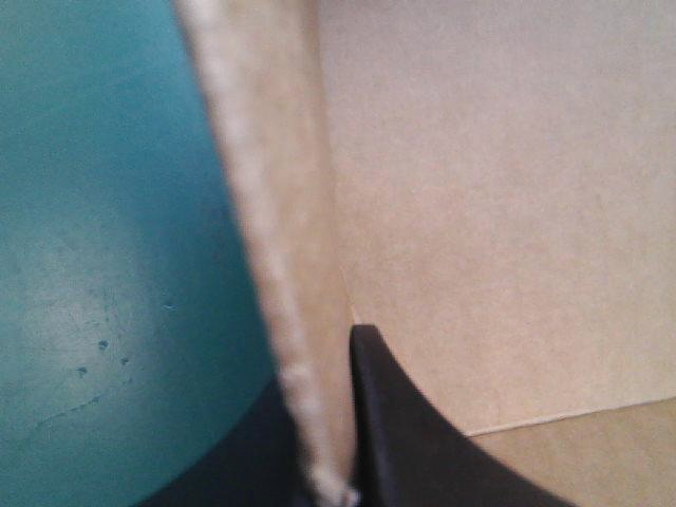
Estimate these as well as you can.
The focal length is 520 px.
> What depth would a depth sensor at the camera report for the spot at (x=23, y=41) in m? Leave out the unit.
0.192
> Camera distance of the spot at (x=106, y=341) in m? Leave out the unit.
0.211
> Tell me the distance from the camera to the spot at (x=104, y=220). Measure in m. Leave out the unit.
0.203
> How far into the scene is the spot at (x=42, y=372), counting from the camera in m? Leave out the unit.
0.212
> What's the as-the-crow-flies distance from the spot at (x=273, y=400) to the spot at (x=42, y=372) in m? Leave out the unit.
0.168
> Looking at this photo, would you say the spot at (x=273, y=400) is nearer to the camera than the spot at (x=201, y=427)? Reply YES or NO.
YES
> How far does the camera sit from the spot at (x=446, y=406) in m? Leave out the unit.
0.183
